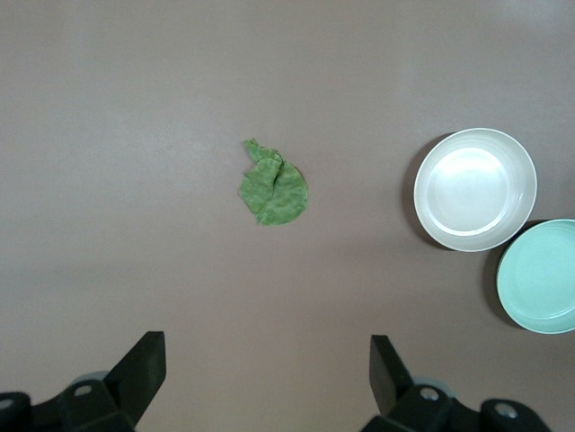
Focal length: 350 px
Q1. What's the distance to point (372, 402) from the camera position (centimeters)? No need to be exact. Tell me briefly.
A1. The distance from the camera to point (372, 402) is 63cm.

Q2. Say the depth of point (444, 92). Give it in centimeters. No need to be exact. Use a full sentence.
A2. As far as I can tell, point (444, 92) is 56cm from the camera.

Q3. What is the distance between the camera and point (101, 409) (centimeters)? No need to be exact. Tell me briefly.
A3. The depth of point (101, 409) is 10cm.

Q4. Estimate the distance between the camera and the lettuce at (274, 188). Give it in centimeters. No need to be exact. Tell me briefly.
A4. The lettuce at (274, 188) lies at roughly 57cm from the camera.

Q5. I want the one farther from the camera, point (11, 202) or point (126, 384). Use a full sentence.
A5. Of point (11, 202) and point (126, 384), the one farther from the camera is point (11, 202).

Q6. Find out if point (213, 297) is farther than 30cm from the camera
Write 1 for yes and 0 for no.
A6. 1

